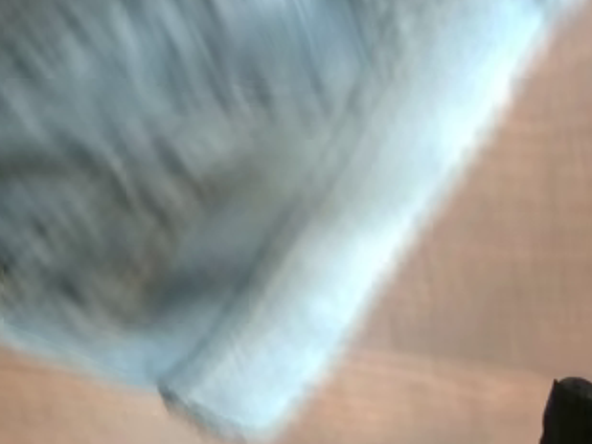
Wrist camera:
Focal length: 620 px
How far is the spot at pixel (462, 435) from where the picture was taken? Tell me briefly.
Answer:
The depth of the spot at pixel (462, 435) is 237 millimeters.
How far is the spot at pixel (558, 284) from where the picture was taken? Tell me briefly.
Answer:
The depth of the spot at pixel (558, 284) is 207 millimeters.
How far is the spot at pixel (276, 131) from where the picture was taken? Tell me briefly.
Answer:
The depth of the spot at pixel (276, 131) is 173 millimeters.
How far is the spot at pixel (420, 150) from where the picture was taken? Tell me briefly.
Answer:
The depth of the spot at pixel (420, 150) is 179 millimeters.
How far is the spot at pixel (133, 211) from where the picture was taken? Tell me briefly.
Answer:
The depth of the spot at pixel (133, 211) is 182 millimeters.
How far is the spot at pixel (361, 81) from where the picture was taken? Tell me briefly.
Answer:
The depth of the spot at pixel (361, 81) is 168 millimeters.
